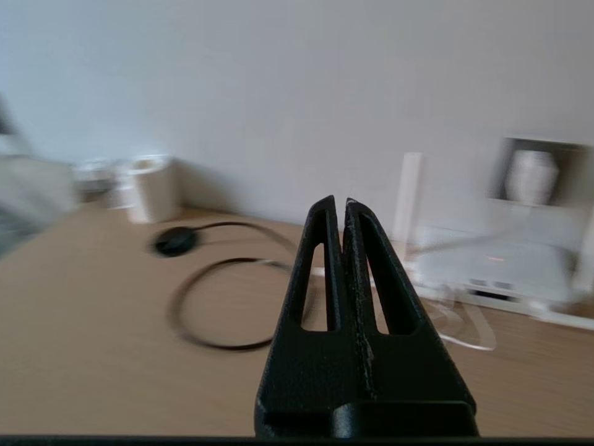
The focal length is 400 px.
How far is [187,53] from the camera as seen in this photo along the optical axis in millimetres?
613

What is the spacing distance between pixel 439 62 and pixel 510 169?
0.17 meters

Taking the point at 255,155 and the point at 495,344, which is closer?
the point at 495,344

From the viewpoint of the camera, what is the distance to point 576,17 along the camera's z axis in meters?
0.43

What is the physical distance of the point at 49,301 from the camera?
596mm

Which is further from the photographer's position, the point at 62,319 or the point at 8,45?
the point at 8,45

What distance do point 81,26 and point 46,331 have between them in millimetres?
471

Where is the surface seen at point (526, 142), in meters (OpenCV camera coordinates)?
(0.293, -0.103, 0.512)

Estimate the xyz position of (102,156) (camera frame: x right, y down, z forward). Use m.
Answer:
(-0.379, -0.129, 0.794)

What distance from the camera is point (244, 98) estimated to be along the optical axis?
0.62 meters

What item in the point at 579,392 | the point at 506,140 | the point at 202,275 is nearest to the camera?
the point at 579,392

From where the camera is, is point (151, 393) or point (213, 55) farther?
point (213, 55)

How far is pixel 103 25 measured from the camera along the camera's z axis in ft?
2.08

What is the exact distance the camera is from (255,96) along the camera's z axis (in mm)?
614

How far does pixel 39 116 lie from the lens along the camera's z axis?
2.617 ft

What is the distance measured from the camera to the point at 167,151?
2.394 feet

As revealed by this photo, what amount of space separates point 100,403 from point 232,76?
46.5 centimetres

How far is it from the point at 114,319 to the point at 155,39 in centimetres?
41.7

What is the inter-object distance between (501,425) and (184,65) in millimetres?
628

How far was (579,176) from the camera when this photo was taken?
20.16 inches

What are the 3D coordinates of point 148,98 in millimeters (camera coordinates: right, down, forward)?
(-249, -208, 681)

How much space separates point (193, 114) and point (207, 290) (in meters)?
0.29

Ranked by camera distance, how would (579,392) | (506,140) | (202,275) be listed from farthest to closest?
(202,275) → (506,140) → (579,392)
